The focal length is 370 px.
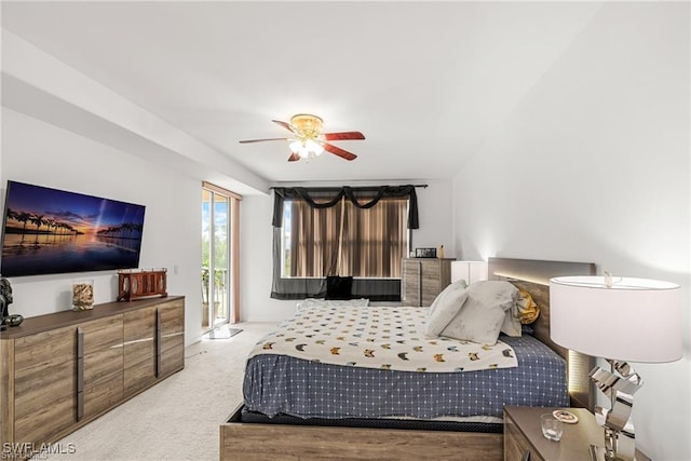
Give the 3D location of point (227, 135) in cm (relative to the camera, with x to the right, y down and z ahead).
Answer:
(-128, -103, 396)

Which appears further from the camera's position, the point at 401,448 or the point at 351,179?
the point at 351,179

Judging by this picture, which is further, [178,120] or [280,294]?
[280,294]

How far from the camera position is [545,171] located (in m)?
2.64

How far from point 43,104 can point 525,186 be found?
365 cm

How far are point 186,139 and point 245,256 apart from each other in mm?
3420

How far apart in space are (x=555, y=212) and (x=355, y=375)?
172 cm

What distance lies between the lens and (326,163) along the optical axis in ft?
17.6

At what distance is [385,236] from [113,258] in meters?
4.29

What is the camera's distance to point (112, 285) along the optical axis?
12.4 ft

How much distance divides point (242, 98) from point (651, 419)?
3186 mm

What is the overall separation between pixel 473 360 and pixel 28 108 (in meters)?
3.52

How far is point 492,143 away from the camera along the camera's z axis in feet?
12.9

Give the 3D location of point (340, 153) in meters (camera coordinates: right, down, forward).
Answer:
(-0.05, -0.78, 3.74)

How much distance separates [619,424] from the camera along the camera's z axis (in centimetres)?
135

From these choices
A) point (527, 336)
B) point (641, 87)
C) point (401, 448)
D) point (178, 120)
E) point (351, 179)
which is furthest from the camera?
point (351, 179)

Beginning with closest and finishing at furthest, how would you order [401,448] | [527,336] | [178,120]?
[401,448], [527,336], [178,120]

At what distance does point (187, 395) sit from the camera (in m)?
3.49

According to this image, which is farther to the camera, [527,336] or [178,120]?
[178,120]

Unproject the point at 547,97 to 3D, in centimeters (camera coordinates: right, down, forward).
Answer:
(142, -93, 256)

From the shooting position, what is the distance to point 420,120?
11.5 ft

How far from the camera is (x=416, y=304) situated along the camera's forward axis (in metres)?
5.76

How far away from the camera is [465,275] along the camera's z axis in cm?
423
